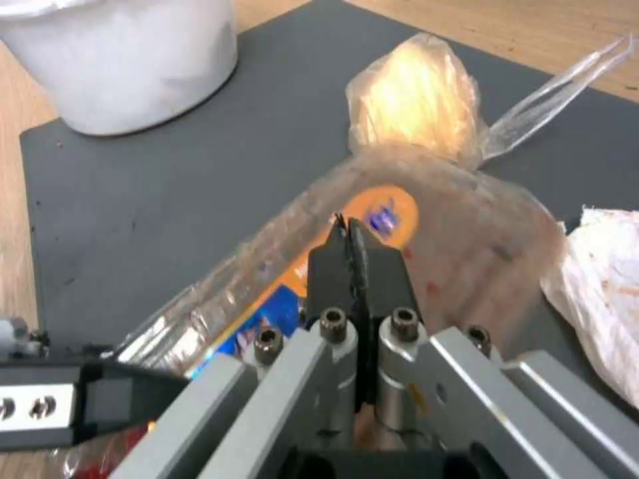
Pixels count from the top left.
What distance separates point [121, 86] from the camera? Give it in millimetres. Approx. 270 millimetres.
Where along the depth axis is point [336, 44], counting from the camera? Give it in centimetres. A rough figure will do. Approx. 36 centimetres.
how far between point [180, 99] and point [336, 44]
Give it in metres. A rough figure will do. Approx. 0.17 metres.
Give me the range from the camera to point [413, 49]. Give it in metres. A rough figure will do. Approx. 0.20 metres.
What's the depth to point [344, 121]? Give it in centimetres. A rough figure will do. Approx. 27 centimetres.
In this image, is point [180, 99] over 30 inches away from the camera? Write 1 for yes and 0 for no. 0
